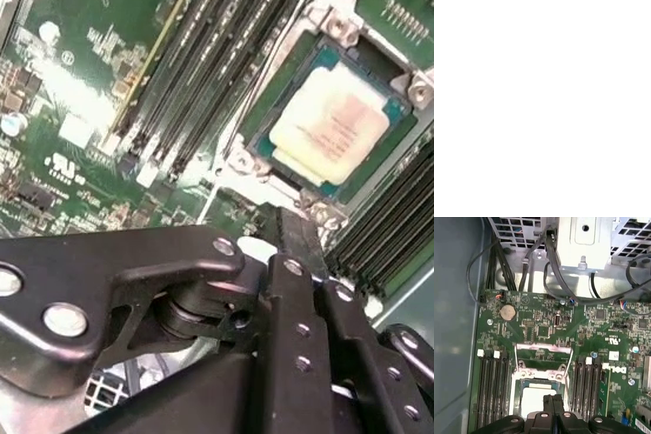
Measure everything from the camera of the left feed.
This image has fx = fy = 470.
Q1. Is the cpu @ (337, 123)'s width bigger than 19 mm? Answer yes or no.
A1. Yes.

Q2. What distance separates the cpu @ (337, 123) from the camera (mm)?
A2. 206

